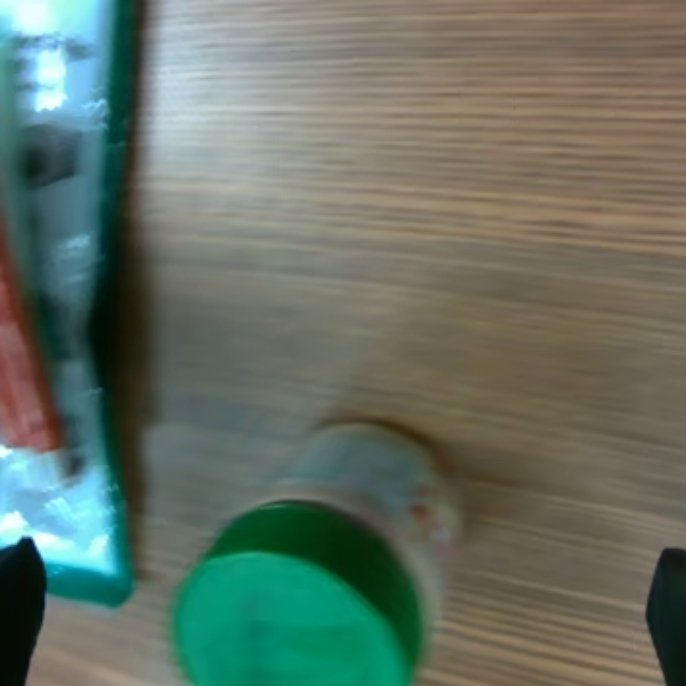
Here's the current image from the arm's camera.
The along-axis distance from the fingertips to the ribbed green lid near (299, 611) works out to 1.5 inches.
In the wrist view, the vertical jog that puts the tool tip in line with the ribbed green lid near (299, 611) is 1.9 inches down.
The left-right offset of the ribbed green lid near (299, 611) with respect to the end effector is 0.4 inches to the left.
